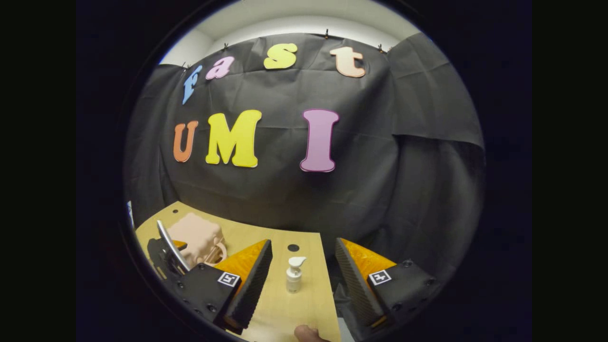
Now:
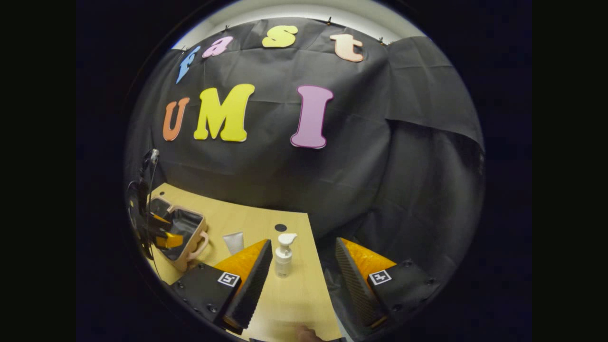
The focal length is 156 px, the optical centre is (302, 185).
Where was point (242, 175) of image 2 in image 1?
[256, 199]
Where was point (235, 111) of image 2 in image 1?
[245, 138]
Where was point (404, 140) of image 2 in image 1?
[412, 155]
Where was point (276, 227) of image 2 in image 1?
[289, 247]
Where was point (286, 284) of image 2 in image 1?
[295, 299]
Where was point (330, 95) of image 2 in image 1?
[336, 117]
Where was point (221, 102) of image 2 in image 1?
[230, 129]
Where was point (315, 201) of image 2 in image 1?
[327, 222]
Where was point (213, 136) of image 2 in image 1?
[225, 161]
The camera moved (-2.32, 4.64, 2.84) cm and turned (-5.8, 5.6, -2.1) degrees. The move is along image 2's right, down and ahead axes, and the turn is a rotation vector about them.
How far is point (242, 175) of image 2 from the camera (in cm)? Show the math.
In image 1: (256, 199)
Lens distortion: small
With the camera's turn undone = (256, 199) rotated by (5.8, -5.6, 2.1) degrees = (239, 181)
Disparity in y = 181 - 175 = 6 px, too small to triangulate
Depth ≈ 72.8 cm
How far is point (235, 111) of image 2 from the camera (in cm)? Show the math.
In image 1: (245, 138)
Lens distortion: too large to triangulate
Depth ≈ 61.1 cm
